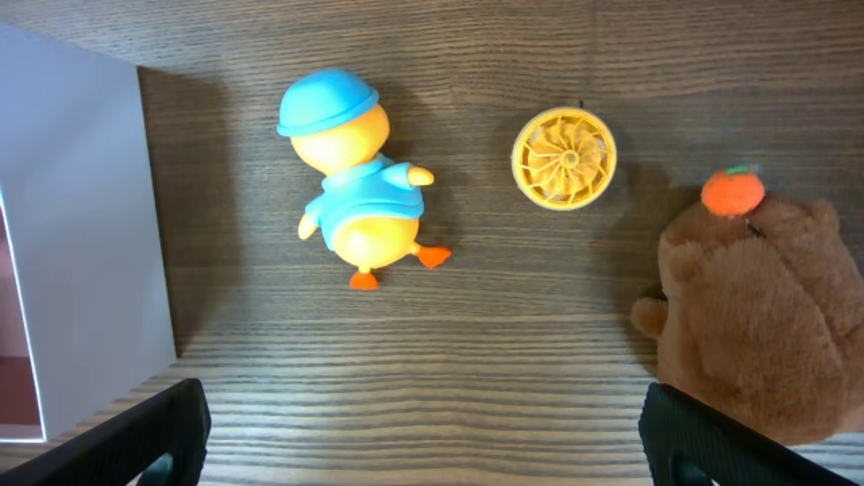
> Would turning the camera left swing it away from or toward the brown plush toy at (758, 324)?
away from
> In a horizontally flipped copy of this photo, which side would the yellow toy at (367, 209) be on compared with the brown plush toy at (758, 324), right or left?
right
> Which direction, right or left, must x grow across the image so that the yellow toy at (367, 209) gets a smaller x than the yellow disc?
right
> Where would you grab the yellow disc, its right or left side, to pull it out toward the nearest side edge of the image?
right
